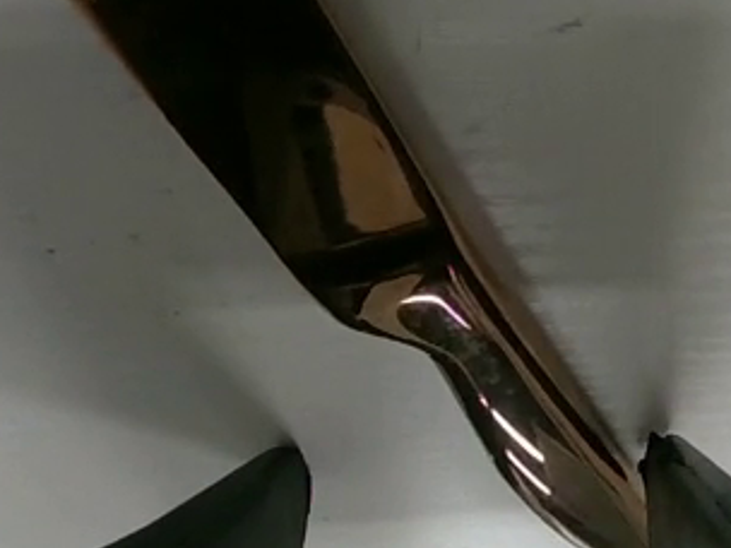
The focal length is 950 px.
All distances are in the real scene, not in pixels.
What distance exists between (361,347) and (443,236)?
27 millimetres

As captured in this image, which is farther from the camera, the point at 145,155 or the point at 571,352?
the point at 571,352

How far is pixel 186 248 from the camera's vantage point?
11.3 centimetres

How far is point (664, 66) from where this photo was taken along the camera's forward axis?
0.092 m

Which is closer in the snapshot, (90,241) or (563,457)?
(90,241)

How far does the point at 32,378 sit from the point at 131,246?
0.114 feet

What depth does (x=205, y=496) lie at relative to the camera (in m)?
0.119

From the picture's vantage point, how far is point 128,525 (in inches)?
6.85

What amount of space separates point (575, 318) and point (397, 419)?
0.033 metres

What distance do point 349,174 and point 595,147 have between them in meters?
0.026

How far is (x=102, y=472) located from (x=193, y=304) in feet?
0.167

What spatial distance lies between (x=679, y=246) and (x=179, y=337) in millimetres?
65

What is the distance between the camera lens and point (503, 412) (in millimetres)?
135

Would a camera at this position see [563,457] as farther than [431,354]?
Yes

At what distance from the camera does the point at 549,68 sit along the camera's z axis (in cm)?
9.3

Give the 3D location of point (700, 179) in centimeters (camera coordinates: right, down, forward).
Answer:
(3.8, -1.1, 10.4)

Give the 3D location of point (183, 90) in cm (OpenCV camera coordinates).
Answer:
(-1.7, -1.7, 9.3)

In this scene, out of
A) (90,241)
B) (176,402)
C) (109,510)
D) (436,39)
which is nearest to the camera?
(436,39)

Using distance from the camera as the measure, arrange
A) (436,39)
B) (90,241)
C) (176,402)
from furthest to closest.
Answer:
(176,402), (90,241), (436,39)

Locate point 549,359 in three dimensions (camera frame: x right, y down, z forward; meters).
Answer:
(0.026, 0.012, 0.132)

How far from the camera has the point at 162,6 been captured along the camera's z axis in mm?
87

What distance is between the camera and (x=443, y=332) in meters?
0.121

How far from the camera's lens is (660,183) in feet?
0.343
